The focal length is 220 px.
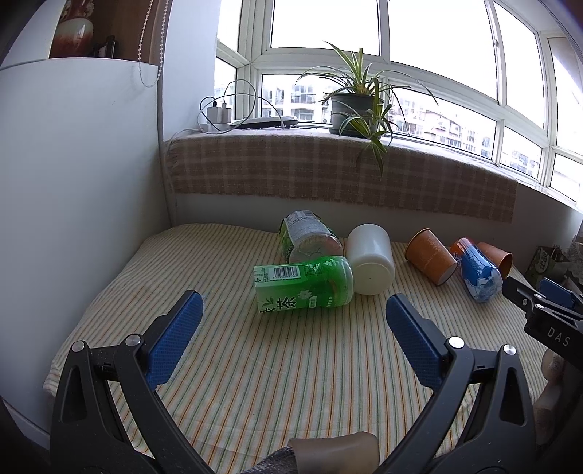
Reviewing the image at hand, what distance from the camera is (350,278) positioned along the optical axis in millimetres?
256

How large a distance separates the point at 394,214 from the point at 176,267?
0.452 meters

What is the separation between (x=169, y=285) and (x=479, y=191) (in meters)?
0.685

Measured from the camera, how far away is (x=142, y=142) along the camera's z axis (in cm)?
38.6

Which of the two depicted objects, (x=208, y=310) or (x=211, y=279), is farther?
(x=211, y=279)

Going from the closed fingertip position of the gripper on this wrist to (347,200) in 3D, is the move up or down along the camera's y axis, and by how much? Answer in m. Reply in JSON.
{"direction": "up", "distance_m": 0.099}

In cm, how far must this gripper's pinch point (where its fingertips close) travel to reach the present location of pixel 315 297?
13.2

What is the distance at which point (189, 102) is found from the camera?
51.6 centimetres

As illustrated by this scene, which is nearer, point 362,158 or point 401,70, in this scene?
point 362,158

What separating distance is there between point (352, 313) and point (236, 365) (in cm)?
16.2

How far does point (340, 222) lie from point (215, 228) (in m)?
0.273

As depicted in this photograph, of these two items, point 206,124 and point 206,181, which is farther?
point 206,124

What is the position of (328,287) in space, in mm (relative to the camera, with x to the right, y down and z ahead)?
(42, 65, 252)

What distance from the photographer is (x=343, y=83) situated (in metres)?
0.497

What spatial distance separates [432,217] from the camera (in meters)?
0.459

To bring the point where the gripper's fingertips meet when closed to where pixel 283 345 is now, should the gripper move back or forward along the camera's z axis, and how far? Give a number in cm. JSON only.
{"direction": "forward", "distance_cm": 9.9}

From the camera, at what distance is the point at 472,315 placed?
0.250 meters

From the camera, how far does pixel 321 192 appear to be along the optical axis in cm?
46.8

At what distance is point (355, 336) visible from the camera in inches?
9.50

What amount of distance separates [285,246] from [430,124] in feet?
4.127

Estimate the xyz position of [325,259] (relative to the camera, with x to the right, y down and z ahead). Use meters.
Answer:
(0.041, 0.035, 0.273)

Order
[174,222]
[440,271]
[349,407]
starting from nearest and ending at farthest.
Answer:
[349,407]
[440,271]
[174,222]

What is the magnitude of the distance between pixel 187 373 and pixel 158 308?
11.1 centimetres

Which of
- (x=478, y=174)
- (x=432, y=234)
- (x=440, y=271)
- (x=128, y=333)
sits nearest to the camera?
(x=128, y=333)

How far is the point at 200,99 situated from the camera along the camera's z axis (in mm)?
574

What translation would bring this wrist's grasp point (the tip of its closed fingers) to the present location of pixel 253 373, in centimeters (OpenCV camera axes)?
(-3.9, 11.2, 6.5)

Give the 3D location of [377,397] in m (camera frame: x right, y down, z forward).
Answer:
(0.086, 0.166, 0.167)
